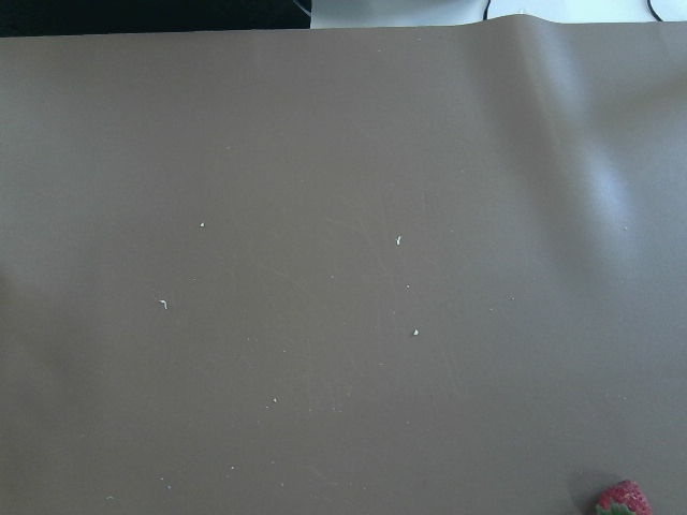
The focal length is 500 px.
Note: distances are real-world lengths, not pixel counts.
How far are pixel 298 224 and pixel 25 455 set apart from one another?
0.230 m

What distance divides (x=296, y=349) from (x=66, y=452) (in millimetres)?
156

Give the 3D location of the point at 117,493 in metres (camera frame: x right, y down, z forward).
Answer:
(-0.139, 0.143, 0.305)

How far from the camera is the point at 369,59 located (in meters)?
0.432

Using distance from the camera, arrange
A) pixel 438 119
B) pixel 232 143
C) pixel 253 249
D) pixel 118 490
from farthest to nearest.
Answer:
pixel 438 119
pixel 232 143
pixel 253 249
pixel 118 490

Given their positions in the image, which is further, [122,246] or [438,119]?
[438,119]

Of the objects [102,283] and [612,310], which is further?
[612,310]

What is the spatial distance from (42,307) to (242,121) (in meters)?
0.197

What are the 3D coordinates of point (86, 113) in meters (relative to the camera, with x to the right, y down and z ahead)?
(-0.198, -0.113, 0.384)

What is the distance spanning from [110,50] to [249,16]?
4.67 inches

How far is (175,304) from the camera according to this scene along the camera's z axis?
1.134ft

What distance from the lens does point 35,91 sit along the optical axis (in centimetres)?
38.5

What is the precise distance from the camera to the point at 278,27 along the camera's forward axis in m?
0.440

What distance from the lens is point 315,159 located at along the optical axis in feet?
1.296

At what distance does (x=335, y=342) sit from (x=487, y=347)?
111 mm

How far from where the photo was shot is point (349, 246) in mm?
375

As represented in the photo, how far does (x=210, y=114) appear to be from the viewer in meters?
0.396

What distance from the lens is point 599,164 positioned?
0.425 metres

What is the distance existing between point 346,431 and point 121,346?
0.160 meters

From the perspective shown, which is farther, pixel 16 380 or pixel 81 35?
pixel 81 35

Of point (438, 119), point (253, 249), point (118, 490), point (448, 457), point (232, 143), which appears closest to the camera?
point (118, 490)

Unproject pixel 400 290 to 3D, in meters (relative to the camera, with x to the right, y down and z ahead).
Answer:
(0.042, 0.022, 0.368)

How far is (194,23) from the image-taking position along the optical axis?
43.1 cm
